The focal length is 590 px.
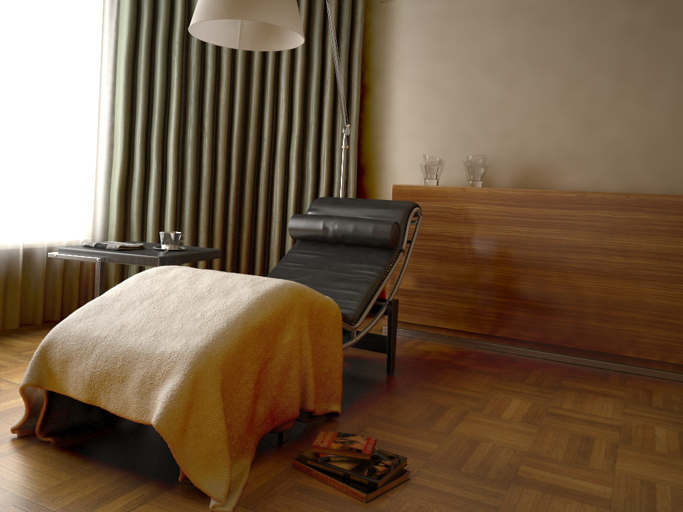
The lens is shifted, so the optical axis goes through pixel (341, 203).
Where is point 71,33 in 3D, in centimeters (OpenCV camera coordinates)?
(-148, -92, 321)

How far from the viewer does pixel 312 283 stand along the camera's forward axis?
105 inches

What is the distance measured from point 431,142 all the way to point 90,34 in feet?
7.12

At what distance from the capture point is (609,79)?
3.40 metres

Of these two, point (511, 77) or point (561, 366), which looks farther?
point (511, 77)

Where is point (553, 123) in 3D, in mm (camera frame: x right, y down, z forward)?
(1274, -476, 3534)

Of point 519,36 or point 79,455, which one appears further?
point 519,36

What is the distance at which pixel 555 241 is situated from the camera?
3100 mm

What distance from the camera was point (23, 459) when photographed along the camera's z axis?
1686mm

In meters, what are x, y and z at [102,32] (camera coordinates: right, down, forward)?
(-1.38, -0.99, 3.40)

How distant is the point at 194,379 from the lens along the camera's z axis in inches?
60.1

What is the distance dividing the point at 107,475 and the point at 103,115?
2.34 m

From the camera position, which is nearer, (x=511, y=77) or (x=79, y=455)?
(x=79, y=455)

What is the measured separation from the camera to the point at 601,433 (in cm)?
213

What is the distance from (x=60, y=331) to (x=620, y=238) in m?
2.55

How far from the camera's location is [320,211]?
307 cm

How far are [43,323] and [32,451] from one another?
1754mm

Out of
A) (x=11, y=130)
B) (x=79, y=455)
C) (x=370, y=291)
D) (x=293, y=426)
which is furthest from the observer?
(x=11, y=130)

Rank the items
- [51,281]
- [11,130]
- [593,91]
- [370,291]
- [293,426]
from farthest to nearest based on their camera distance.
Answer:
[593,91], [51,281], [11,130], [370,291], [293,426]

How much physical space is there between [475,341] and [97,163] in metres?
2.39

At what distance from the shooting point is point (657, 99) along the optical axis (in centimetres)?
328

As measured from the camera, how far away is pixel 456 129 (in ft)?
12.5

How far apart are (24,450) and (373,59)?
3.14m
